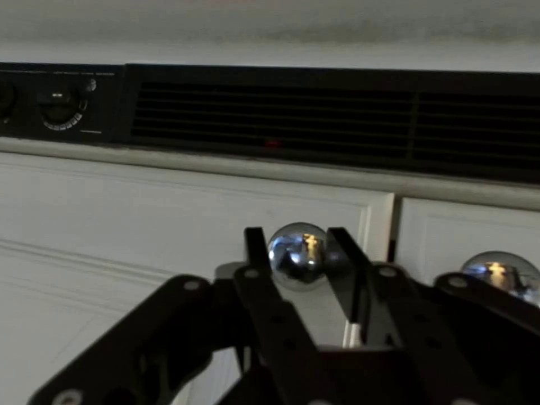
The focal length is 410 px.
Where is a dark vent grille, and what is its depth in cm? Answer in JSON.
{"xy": [453, 134], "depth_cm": 19.1}
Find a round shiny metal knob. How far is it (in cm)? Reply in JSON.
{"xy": [498, 268], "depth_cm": 16.8}
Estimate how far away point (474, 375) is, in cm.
7.8
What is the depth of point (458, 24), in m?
0.192
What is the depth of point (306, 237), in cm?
19.4
